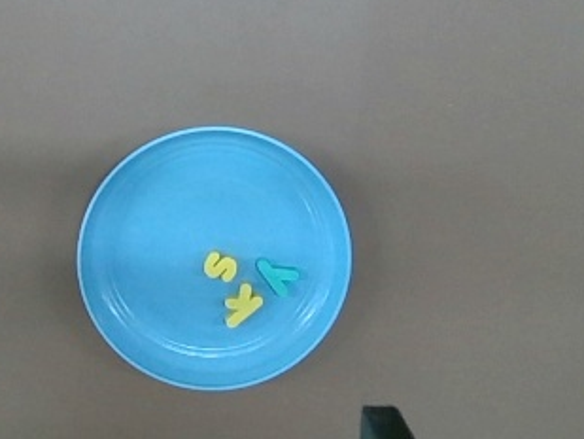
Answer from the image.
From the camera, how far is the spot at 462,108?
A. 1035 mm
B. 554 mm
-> B.
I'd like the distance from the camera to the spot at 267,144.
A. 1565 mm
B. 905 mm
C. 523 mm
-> C.
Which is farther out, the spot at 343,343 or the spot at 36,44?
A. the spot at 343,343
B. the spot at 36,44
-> A.
